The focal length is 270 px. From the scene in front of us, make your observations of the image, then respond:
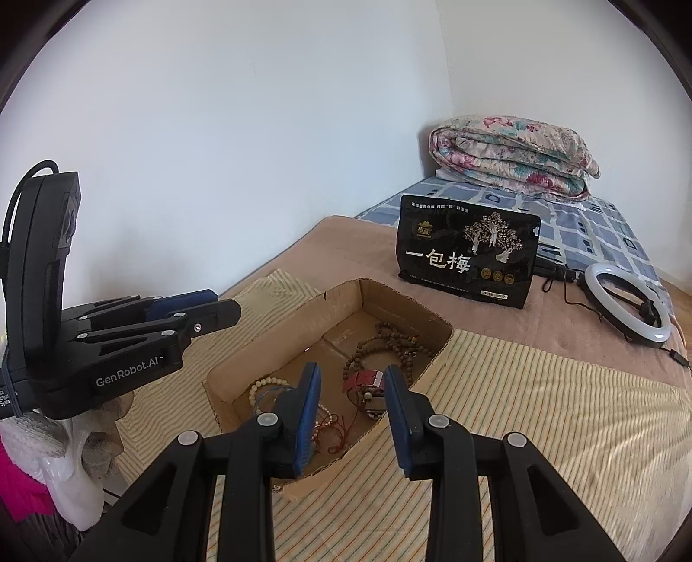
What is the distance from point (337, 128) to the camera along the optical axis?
624mm

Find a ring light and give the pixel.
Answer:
[627,302]

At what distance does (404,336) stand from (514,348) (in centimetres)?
15.9

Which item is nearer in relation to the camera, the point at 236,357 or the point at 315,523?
the point at 315,523

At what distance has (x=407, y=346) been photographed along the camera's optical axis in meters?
0.333

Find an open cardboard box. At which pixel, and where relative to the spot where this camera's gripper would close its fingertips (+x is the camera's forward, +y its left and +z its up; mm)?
[402,302], offset (212, -69, 34)

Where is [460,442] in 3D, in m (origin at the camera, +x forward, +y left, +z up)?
(0.067, -0.034, -0.042)

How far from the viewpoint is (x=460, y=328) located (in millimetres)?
366

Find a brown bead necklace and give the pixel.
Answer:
(389, 341)

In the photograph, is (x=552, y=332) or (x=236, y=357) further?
(x=552, y=332)

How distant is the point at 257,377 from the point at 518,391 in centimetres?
33.0

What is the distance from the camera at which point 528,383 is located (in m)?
0.268

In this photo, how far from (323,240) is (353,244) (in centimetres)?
7.8

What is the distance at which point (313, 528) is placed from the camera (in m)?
0.185

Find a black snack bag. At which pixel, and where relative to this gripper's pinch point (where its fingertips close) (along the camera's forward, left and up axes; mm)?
(469, 255), offset (262, -193, 109)

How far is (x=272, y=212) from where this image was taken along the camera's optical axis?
570 mm

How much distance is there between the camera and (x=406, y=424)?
0.079 meters

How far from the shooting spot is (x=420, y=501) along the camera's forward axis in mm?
194

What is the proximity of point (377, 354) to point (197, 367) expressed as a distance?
28.0 cm

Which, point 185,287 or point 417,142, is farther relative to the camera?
point 417,142

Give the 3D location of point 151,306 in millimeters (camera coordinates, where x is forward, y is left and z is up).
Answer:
(144, 132, -4)

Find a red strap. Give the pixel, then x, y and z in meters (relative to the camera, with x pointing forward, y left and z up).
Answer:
(363,380), at (0.252, -0.015, -0.077)
